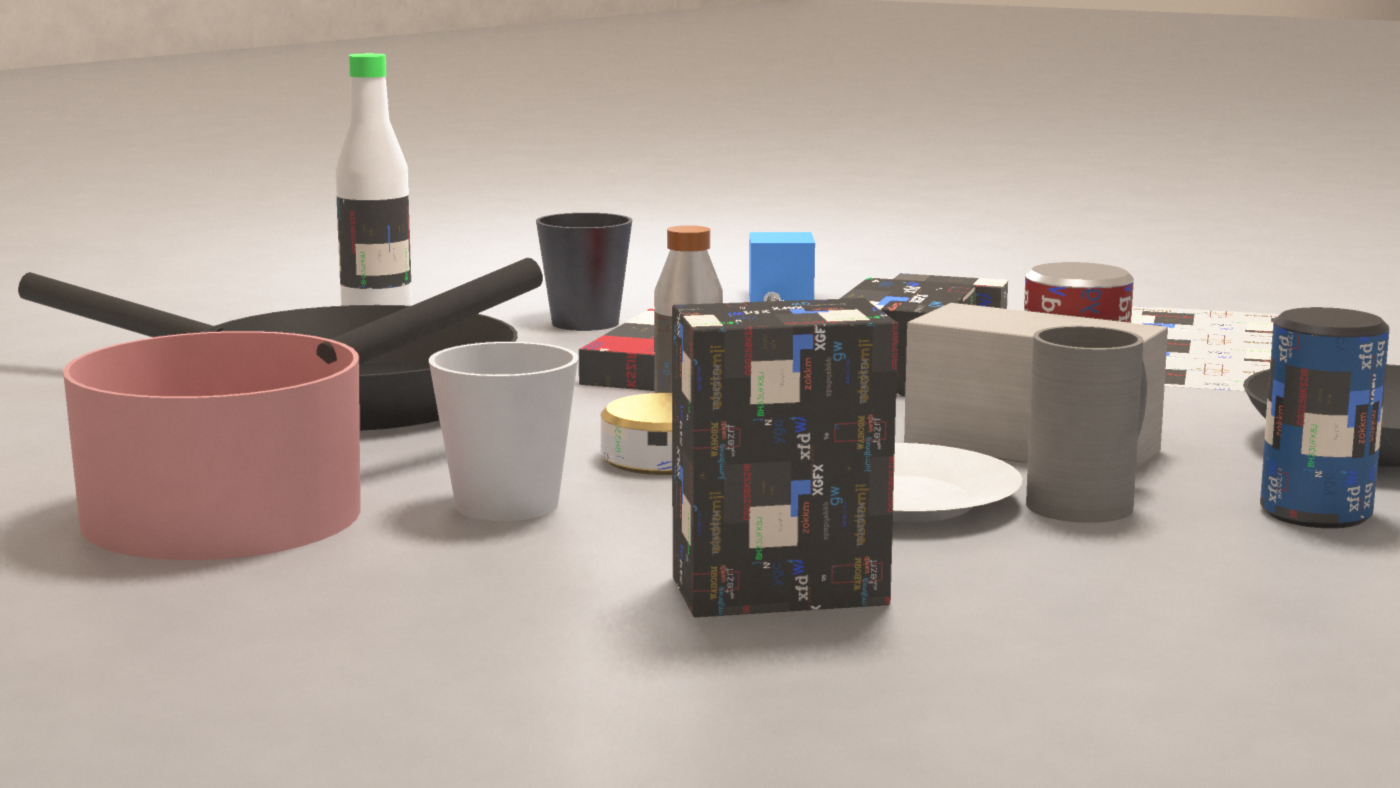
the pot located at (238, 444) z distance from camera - 1.126 metres
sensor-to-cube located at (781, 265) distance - 1.814 metres
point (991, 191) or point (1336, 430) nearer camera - Point (1336, 430)
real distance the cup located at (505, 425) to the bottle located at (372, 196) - 0.541 metres
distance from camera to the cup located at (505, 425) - 1.186 metres
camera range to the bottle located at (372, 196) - 1.671 metres
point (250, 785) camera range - 0.856 metres
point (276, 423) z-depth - 1.134 metres
